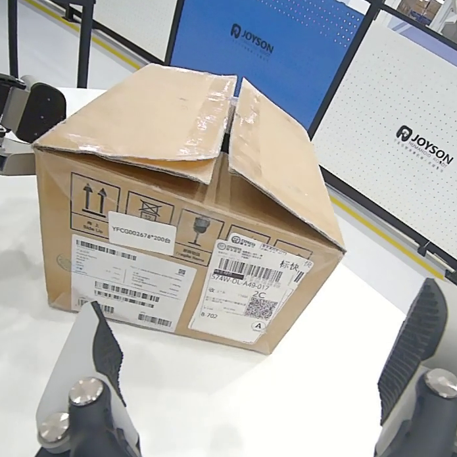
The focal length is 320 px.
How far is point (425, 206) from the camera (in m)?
2.254
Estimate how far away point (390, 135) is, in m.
2.178
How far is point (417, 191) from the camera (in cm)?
224.2
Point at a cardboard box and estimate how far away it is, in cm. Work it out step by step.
Pixel: (198, 232)
Opposite edges: (36, 168), (341, 235)
Apparent span = sqrt((341 - 36)**2 + (235 - 168)**2) = 312 px
Actual span ~ 23.1 cm
Distance = focal length * actual span / apparent span = 320 * 23.1 / 312 = 23.7 cm
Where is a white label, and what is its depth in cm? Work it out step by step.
Pixel: (142, 290)
Opposite edges: (71, 270), (185, 301)
Apparent span = sqrt((185 - 71)**2 + (301 - 270)**2) = 118 px
Actual span ~ 10.1 cm
Distance = focal length * actual span / apparent span = 320 * 10.1 / 118 = 27.4 cm
